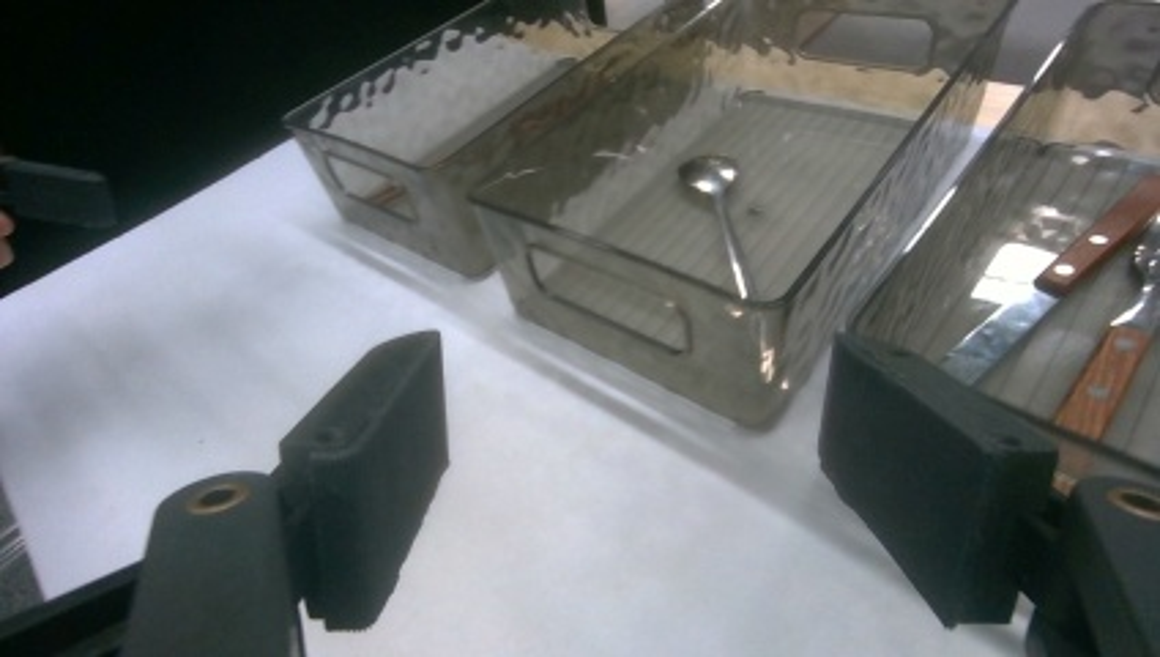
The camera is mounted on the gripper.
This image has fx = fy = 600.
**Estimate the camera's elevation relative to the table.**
About 219 mm.

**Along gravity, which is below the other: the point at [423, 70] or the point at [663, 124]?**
The point at [663, 124].

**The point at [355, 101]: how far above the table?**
About 61 mm.

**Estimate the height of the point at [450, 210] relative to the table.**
About 49 mm.

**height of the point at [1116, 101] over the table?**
About 29 mm.

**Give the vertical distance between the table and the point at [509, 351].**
About 0 mm.

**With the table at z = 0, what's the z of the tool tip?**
About 132 mm.

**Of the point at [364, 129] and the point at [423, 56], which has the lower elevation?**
The point at [364, 129].

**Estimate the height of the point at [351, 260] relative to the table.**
About 0 mm.

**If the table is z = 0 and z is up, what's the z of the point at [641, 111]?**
About 47 mm.

